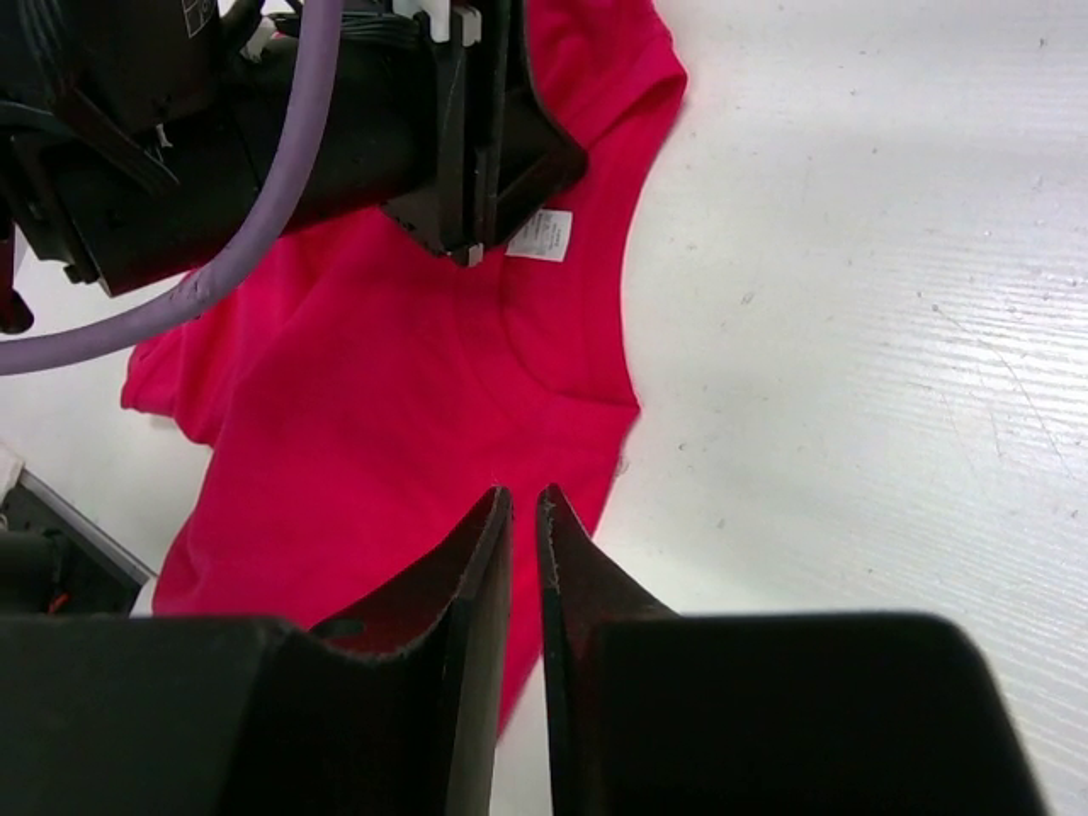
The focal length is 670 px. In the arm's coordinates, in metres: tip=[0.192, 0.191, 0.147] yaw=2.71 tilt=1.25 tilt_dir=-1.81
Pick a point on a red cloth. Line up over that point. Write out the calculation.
Red cloth: pixel (371, 383)
Going straight down, the gripper lands at: (699, 554)
Gap right in the picture ≈ -0.136 m
Gap up in the picture ≈ 0.084 m
Picture right, in the arm's axes = (cos(yaw), sin(yaw)) = (cos(2.71), sin(2.71)) = (-0.908, 0.418)
Picture up, in the arm's axes = (-sin(yaw), cos(yaw)) = (-0.418, -0.908)
Move = gap right · picture right + gap up · picture up = -0.136 · (-0.908, 0.418) + 0.084 · (-0.418, -0.908) = (0.088, -0.133) m
New position = tip + move = (0.192, 0.191) + (0.088, -0.133) = (0.280, 0.058) m
Length of the move = √(0.088² + (-0.133)²) = 0.159 m
Lined up before the move (within 0.02 m)? 0.159 ≥ 0.02, so no
